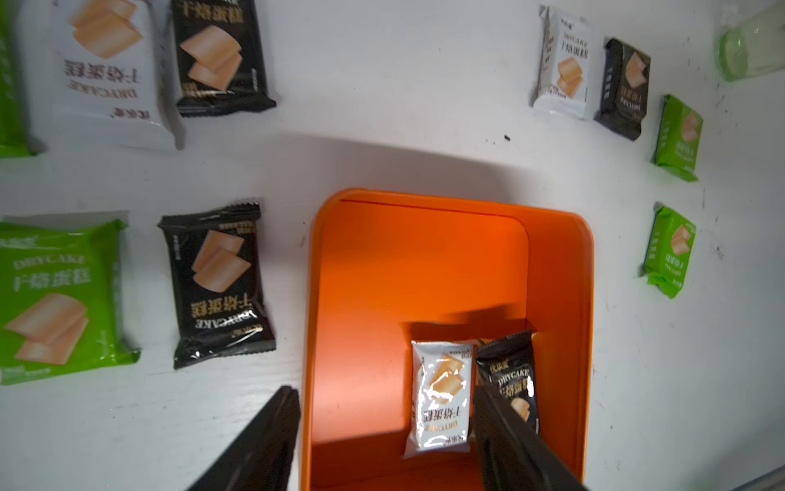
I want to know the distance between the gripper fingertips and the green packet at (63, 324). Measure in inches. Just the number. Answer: 6.6
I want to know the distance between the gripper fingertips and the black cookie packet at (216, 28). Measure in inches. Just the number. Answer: 7.8
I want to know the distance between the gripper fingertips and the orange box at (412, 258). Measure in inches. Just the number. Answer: 4.7
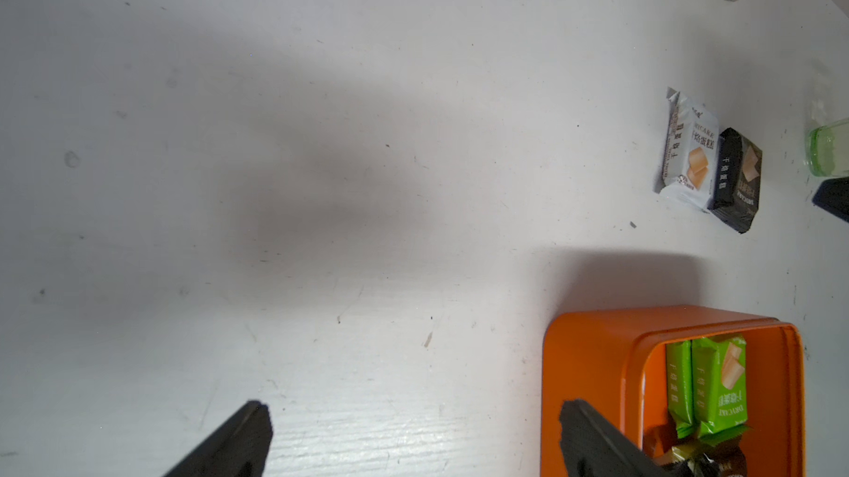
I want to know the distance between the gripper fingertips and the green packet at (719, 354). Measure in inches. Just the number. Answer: 10.1
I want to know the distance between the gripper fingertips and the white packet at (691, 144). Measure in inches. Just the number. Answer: 11.6
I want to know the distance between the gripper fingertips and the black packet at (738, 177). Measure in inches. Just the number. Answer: 13.9
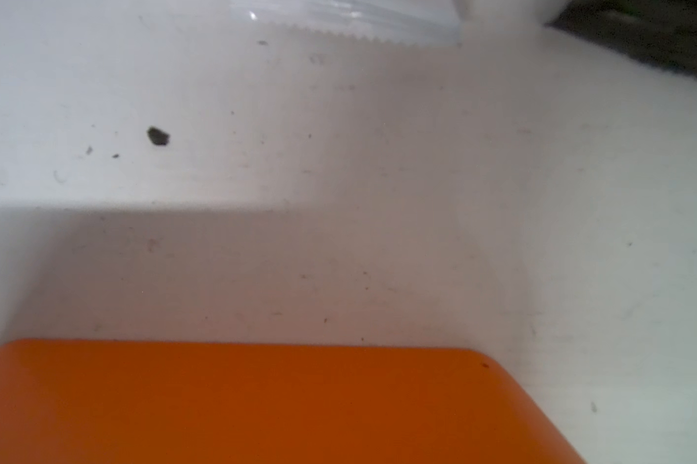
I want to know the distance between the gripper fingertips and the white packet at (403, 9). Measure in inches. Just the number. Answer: 4.5
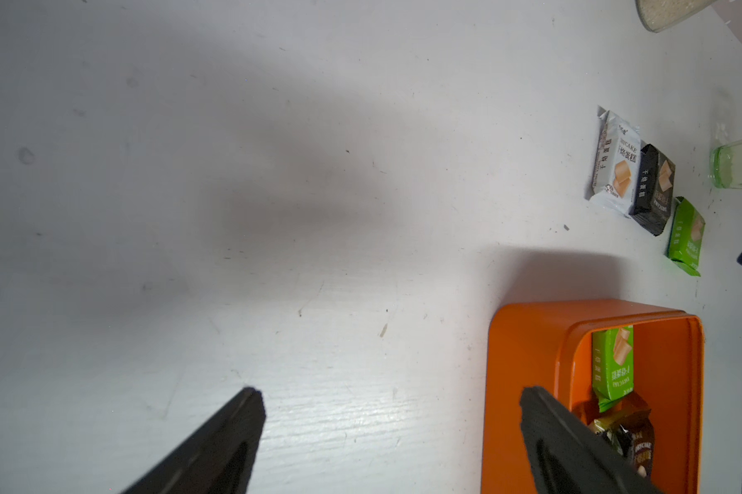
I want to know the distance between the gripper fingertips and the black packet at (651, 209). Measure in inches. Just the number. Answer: 13.1
